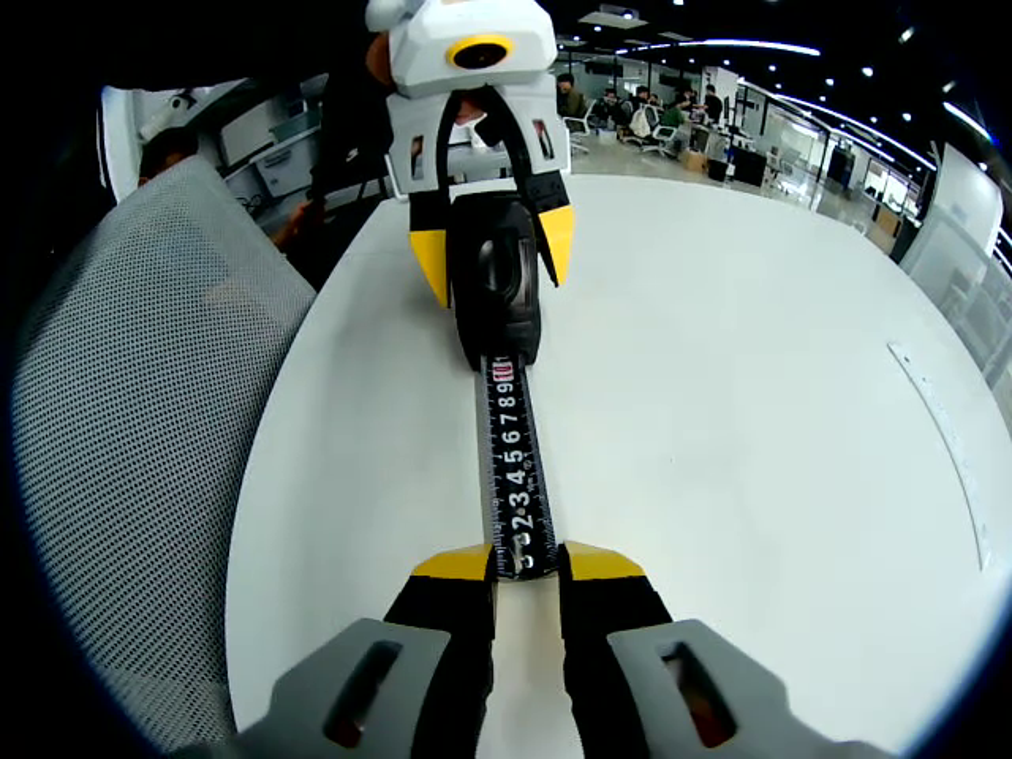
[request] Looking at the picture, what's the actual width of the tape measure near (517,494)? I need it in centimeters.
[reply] About 2.2 centimeters across.
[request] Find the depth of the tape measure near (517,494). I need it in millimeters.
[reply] 128 millimeters, roughly.
